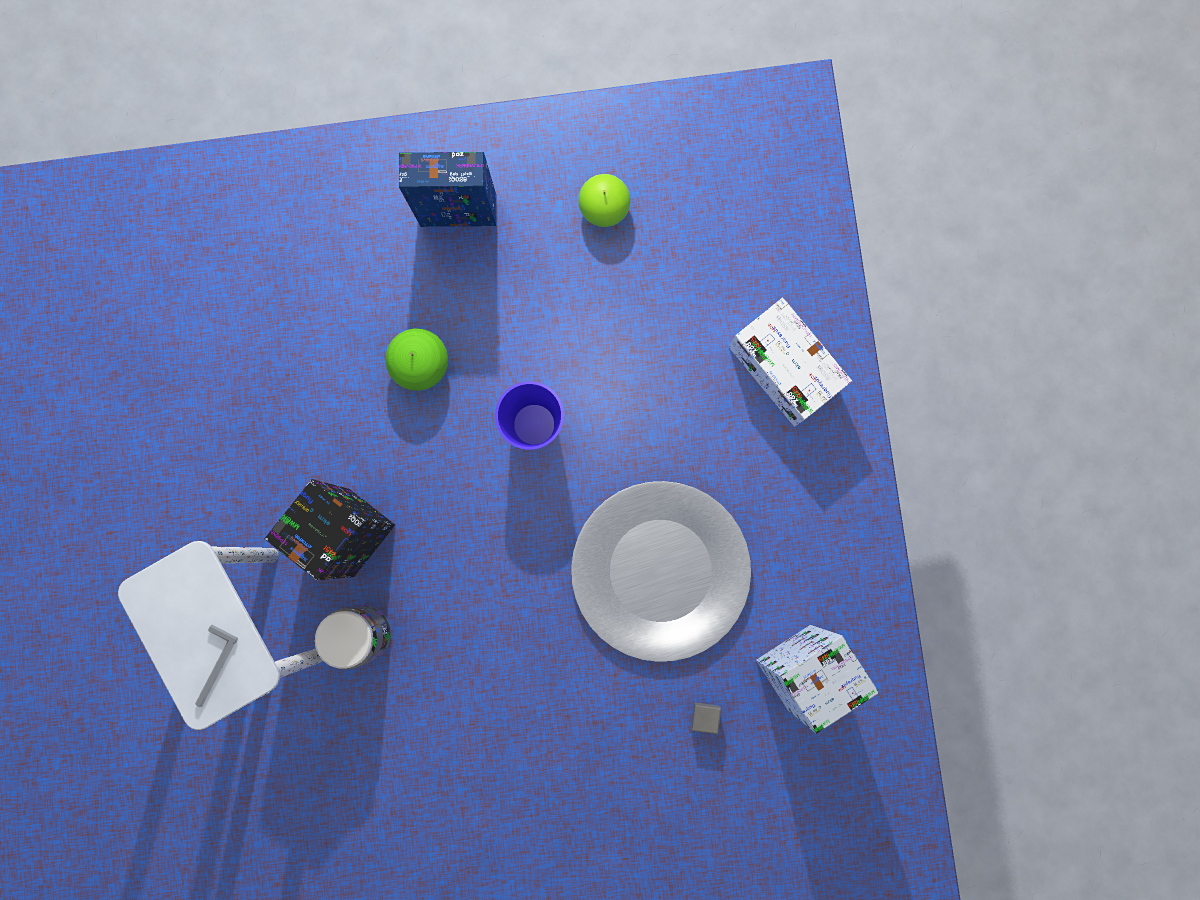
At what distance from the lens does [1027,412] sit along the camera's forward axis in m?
2.394

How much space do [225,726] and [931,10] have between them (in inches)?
75.22

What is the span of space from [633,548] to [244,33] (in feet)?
5.120

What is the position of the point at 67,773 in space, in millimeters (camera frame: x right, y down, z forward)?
(-619, 376, 1444)

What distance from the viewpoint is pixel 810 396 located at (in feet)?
4.597

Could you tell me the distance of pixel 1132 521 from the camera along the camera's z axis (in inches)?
93.53

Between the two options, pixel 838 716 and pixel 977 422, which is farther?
pixel 977 422

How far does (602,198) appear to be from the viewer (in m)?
1.443

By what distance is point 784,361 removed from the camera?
1.404m

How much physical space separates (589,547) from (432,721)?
27.3 centimetres

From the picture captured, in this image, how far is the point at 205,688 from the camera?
3.912ft

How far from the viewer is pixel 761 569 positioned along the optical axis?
1463mm

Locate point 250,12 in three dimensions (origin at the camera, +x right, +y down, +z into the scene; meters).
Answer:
(-0.693, -0.868, 2.463)

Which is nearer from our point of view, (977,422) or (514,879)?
(514,879)

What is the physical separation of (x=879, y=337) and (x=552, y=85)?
2.659 feet

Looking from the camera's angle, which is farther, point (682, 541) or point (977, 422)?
point (977, 422)

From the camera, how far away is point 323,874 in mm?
1434
